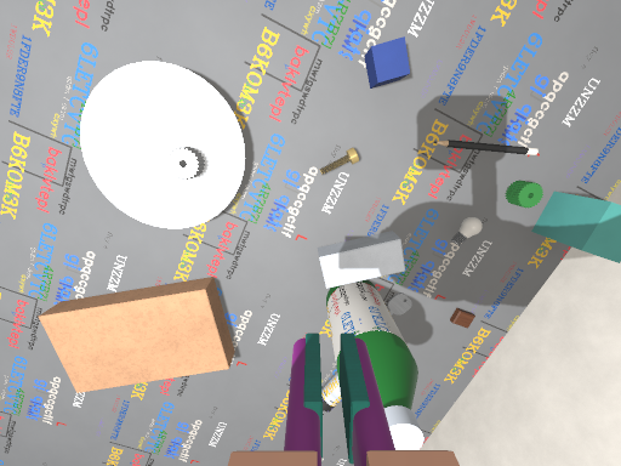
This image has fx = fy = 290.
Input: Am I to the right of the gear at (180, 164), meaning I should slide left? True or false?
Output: True
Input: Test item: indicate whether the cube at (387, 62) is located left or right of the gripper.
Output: I'd say right.
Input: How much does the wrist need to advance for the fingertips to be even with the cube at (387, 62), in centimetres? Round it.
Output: 19 centimetres along the approach axis.
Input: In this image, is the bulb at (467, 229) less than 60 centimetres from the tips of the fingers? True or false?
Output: True
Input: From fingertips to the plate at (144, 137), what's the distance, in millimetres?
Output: It's 282 millimetres.
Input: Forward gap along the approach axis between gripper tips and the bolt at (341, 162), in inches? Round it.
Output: It's 8 inches.
